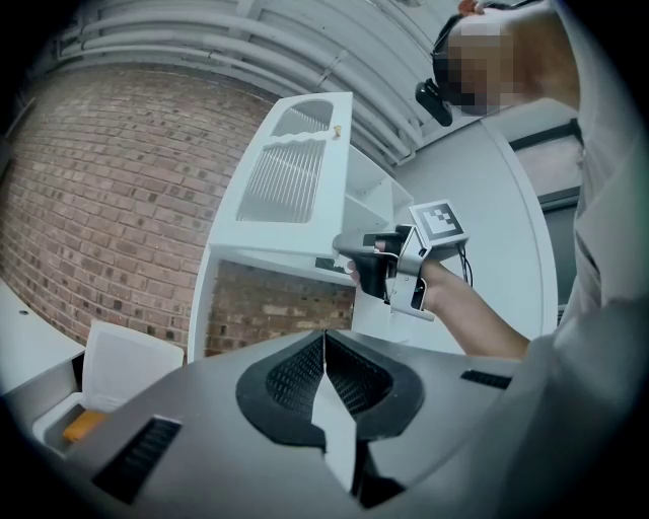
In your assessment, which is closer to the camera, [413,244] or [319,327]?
[413,244]

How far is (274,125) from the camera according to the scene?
1.396 ft

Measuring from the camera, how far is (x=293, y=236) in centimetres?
28.1

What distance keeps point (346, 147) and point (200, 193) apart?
0.64m

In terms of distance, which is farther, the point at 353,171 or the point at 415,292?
the point at 353,171

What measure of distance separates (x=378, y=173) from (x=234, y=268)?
0.90 metres

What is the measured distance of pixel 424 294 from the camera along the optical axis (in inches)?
6.84

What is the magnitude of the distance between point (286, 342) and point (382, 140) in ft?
5.49

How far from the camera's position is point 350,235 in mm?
236

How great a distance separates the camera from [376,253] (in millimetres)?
207

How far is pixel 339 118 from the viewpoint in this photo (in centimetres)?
38.0

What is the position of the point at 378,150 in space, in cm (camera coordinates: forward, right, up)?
(136.8, 58.1, 112.3)

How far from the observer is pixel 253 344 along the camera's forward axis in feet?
1.95

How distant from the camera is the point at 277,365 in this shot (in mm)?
62

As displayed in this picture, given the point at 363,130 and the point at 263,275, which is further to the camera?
the point at 363,130

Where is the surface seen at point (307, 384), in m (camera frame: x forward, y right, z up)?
(0.081, -0.010, -0.082)

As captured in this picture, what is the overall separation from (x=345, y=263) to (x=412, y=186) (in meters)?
1.20

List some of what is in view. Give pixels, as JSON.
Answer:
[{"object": "door", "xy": [295, 173]}]
